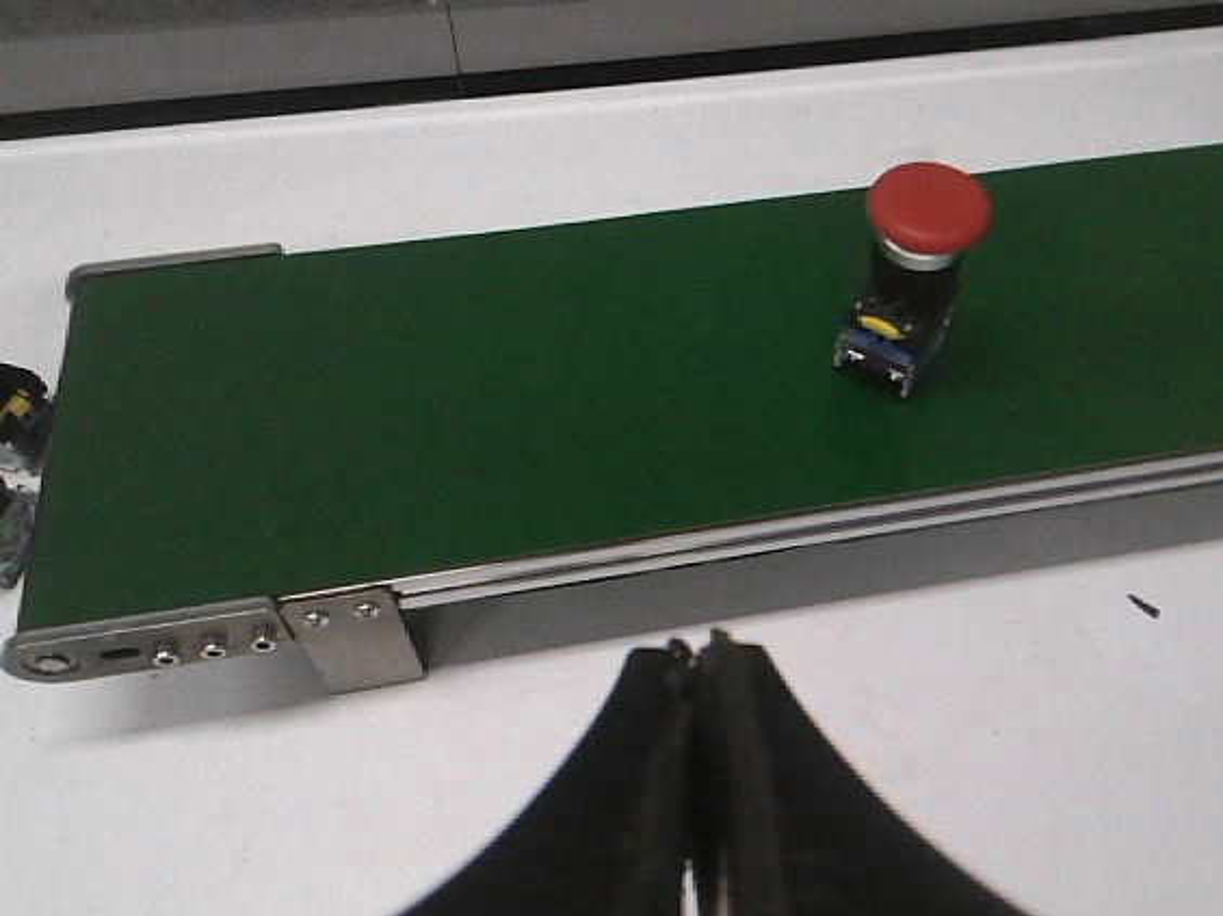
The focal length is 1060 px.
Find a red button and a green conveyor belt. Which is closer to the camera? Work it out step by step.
Red button: at (931, 206), depth: about 33.3 cm
Green conveyor belt: at (349, 416), depth: about 37.1 cm
Comparison: 33.3 < 37.1
Answer: red button
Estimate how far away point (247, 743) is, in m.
0.38
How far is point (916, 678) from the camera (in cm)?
40.2
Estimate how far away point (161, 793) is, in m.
0.37
